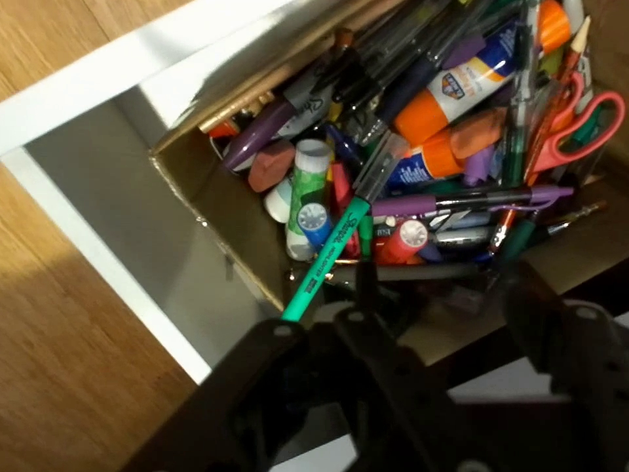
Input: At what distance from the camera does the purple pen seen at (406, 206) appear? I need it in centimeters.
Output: 27.9 cm
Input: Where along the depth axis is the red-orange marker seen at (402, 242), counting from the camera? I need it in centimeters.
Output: 27.8 cm
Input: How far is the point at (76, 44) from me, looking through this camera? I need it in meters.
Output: 0.636 m
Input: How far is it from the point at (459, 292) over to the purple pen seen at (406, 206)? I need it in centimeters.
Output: 7.7 cm
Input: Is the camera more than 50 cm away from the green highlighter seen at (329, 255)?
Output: no
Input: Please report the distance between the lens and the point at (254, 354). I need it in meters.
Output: 0.110 m
